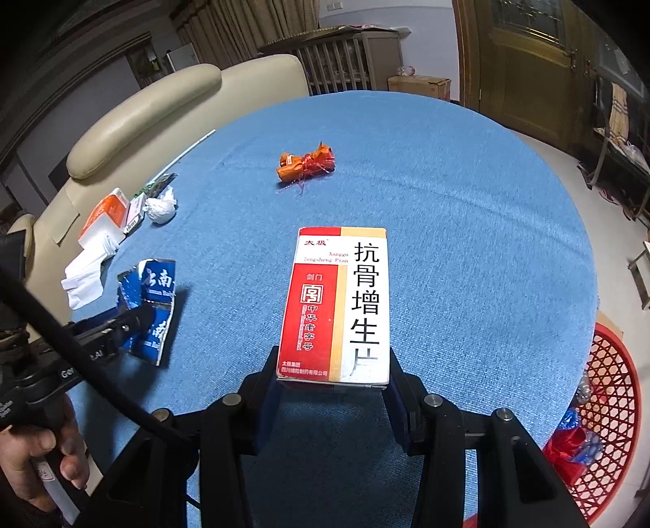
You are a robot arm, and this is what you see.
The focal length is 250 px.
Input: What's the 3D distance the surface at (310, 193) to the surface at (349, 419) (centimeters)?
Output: 22.2cm.
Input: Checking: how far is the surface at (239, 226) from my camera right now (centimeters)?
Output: 25.2cm.
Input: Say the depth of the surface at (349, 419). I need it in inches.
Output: 5.1in.
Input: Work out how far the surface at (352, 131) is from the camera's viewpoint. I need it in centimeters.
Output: 34.2cm.
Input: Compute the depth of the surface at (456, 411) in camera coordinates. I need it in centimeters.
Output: 6.6cm.
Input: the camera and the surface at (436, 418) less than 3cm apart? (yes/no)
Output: No.
